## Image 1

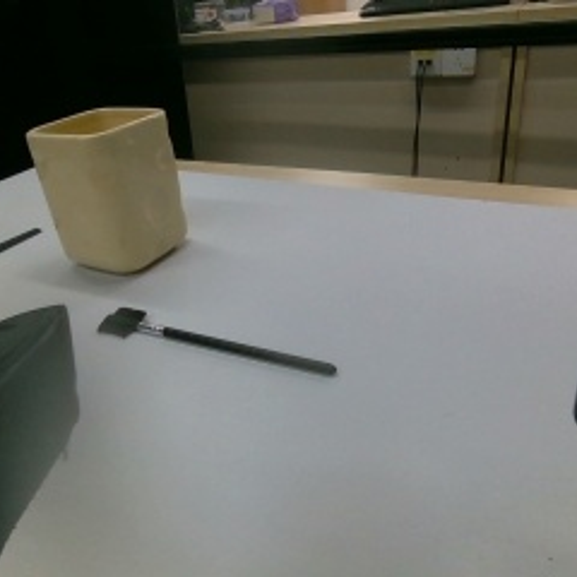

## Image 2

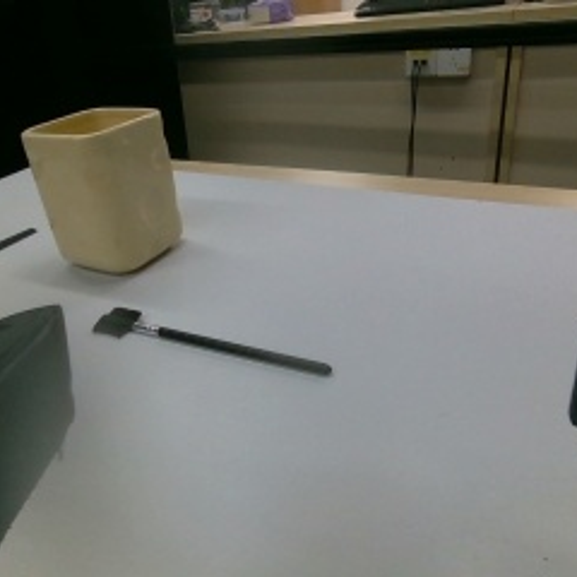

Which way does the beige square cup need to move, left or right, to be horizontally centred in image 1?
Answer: Right.
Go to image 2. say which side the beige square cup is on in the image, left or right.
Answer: Left.
